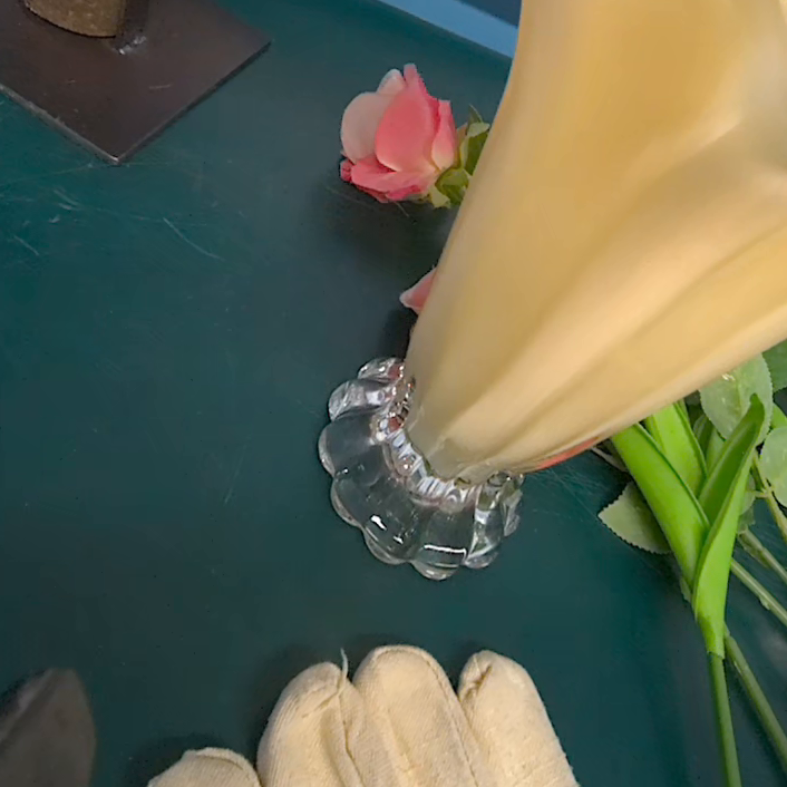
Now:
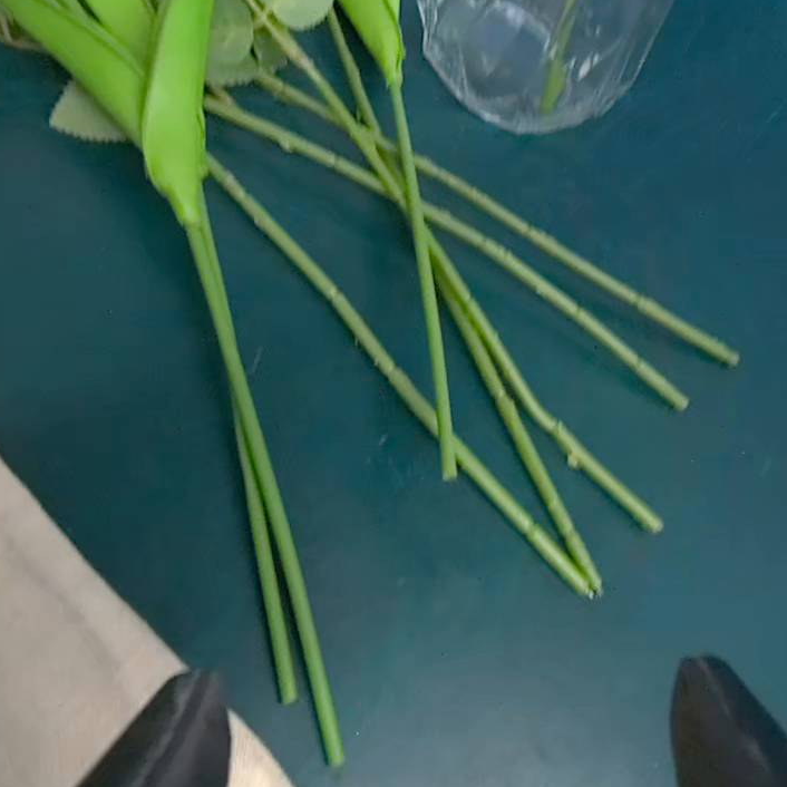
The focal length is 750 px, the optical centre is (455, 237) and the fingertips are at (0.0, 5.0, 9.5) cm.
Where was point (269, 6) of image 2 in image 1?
[772, 484]
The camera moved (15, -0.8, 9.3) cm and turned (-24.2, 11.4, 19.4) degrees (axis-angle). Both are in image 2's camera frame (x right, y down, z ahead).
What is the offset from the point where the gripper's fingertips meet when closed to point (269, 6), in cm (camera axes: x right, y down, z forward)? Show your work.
In image 1: (772, 484)
Lens distortion: small
Without the rotation = (772, 484) rotated by (24.2, -11.4, -19.4) degrees = (611, 74)
Disparity in x = 611 - 269 = 342 px
Pixels from centre = 611 - 455 = 156 px
Depth = (focal length * move right - pixels from centre * move ahead) / disparity = (750 * 15 - 156 * 9.3) / 342 = (11250 - 1450.8) / 342 = 9799.2 / 342 = 28.7 cm
Right of the camera ~ -7.1 cm
Down from the camera ~ -8.3 cm
From the fingertips = (right, down, depth) - fingertips = (-7.1, -8.3, 28.7) - (0.0, 5.0, 9.5) = (-7.1, -13.3, 19.2) cm
Between the fingers? no
